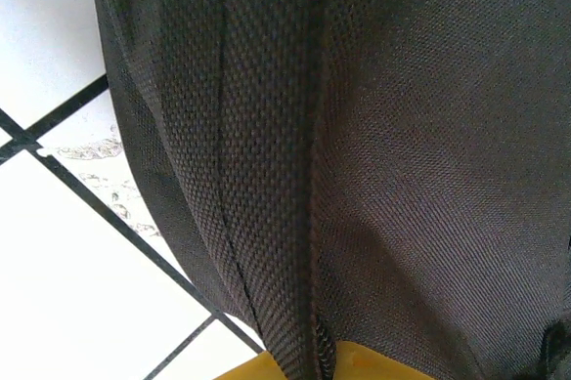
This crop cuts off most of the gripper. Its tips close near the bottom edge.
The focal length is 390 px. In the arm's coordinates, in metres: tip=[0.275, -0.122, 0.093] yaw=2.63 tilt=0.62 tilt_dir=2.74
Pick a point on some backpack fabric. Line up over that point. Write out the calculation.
Backpack fabric: at (381, 168)
Spot straight below the gripper: (195, 240)
Offset right in the image ≈ 0.062 m
Offset up in the image ≈ 0.029 m
Image right, in the arm's axes = (cos(yaw), sin(yaw)) = (cos(2.63), sin(2.63)) = (-0.872, 0.490)
Image up, in the arm's axes = (-sin(yaw), cos(yaw)) = (-0.490, -0.872)
Move = offset right × image right + offset up × image up = 0.062 × (-0.872, 0.490) + 0.029 × (-0.490, -0.872) = (-0.068, 0.005) m
Target = tip + move = (0.275, -0.122) + (-0.068, 0.005) = (0.207, -0.117) m
Distance to move = √((-0.068)² + 0.005²) = 0.068 m
Lined up before moving (within 0.02 m)? 0.068 ≥ 0.02, so no
